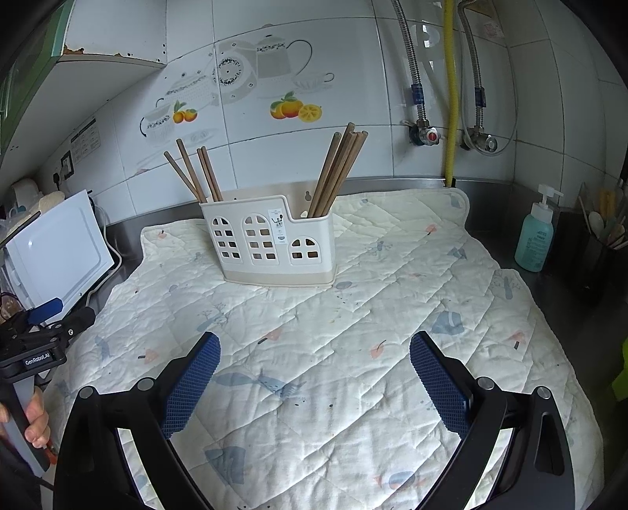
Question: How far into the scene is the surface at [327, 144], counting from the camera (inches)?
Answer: 17.1 in

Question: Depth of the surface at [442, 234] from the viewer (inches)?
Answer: 17.6 in

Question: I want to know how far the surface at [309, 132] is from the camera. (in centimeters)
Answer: 42.3 cm

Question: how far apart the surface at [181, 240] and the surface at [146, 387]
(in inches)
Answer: 21.2 in

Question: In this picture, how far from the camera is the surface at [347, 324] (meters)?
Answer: 0.288 m

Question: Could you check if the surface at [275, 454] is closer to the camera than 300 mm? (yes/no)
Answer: Yes

